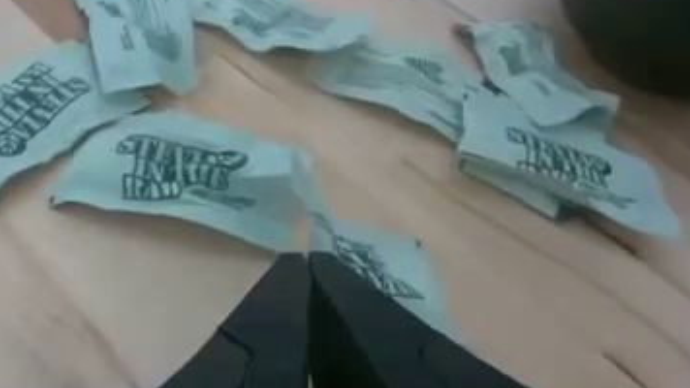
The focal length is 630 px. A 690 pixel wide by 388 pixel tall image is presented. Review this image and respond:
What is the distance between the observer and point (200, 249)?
0.489 feet

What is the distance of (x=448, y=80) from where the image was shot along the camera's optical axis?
206 millimetres

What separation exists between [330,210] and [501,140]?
5.6 cm

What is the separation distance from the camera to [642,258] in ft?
0.614

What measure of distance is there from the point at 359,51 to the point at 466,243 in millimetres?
72

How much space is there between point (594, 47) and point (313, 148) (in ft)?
0.379

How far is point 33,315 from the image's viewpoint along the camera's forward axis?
128 mm

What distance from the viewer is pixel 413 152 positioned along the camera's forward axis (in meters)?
0.188

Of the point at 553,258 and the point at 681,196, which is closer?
the point at 553,258

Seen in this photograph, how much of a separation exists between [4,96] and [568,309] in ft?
0.513

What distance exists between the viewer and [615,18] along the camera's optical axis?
216 millimetres

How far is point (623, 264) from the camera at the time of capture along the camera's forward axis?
0.602ft

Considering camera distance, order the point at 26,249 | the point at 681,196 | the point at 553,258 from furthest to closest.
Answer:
the point at 681,196 → the point at 553,258 → the point at 26,249

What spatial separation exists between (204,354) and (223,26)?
0.148 meters

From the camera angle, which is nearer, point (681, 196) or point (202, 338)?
point (202, 338)

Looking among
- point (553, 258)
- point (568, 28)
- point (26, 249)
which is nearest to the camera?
point (26, 249)

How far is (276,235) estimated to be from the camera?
0.505 feet

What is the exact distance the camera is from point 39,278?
0.133 meters

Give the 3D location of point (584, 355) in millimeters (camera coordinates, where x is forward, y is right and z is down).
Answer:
(162, 56, 38)

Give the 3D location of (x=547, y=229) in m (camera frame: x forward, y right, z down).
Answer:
(0.184, 0.054, 0.010)

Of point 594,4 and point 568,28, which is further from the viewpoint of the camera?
point 568,28

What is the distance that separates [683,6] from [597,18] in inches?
1.05

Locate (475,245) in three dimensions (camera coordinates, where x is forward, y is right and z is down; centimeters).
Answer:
(17.3, 3.3, 1.3)
